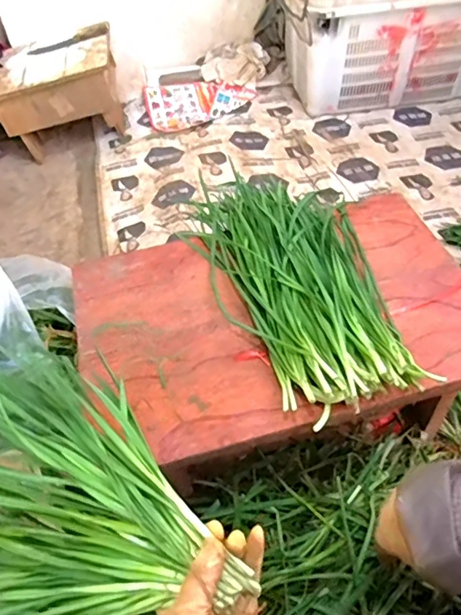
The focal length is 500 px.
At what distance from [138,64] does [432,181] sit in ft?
3.292

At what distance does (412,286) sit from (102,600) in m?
0.576

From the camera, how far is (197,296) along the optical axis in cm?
78.0

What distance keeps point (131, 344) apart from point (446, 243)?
0.872 m

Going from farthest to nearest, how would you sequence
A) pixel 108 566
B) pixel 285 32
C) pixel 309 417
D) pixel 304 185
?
pixel 285 32, pixel 304 185, pixel 309 417, pixel 108 566

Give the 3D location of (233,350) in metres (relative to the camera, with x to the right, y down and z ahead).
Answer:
(0.004, 0.059, 0.703)

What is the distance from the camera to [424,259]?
0.782 metres

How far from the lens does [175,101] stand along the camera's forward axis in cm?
163.8

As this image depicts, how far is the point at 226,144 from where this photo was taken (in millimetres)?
1481

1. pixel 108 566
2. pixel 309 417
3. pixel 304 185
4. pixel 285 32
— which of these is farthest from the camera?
pixel 285 32

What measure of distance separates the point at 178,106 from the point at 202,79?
13.1cm

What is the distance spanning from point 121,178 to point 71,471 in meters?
1.131

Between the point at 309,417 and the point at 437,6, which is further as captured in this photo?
the point at 437,6

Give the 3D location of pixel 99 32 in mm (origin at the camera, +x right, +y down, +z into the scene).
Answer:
(-371, -777, 1403)

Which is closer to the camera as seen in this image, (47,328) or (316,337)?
(316,337)

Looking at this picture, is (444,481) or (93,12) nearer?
(444,481)

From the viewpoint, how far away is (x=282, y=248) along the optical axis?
2.488 ft

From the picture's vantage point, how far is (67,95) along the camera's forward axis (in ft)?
4.563

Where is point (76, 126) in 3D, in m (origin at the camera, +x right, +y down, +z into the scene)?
(-0.505, -0.592, 1.628)

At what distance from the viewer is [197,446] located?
24.64 inches

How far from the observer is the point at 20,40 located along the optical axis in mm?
1460

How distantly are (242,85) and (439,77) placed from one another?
599 mm

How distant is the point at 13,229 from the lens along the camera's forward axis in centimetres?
141.5
